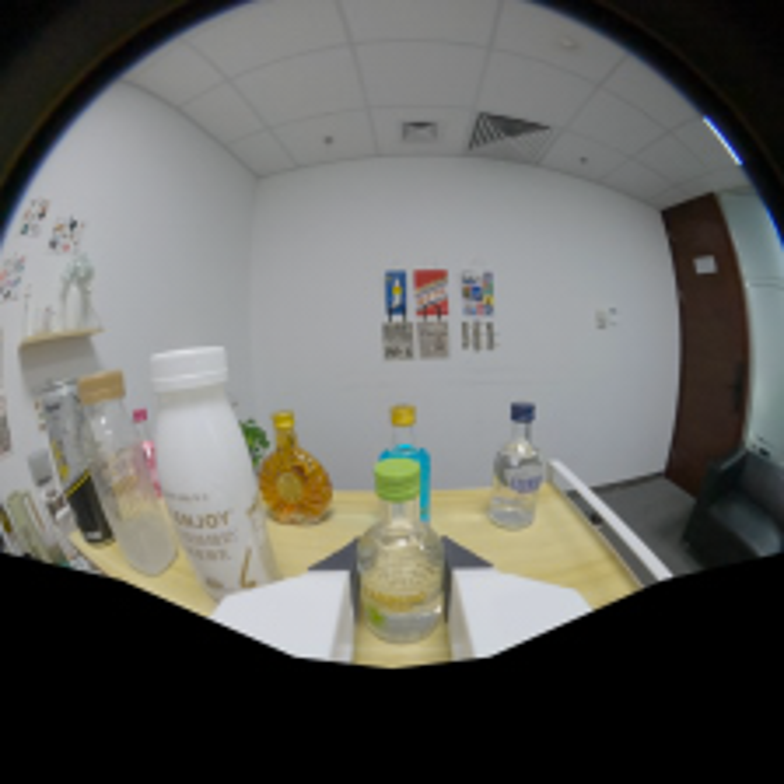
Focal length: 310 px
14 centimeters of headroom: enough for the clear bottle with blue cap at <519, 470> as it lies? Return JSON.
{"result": true}

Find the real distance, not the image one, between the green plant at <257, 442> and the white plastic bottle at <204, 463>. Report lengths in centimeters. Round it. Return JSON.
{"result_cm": 137}

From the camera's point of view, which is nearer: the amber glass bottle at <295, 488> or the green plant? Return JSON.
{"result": "amber glass bottle"}

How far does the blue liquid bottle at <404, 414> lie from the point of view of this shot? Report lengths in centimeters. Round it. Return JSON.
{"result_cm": 21}

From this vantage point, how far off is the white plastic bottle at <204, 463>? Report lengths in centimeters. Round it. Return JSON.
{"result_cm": 11}

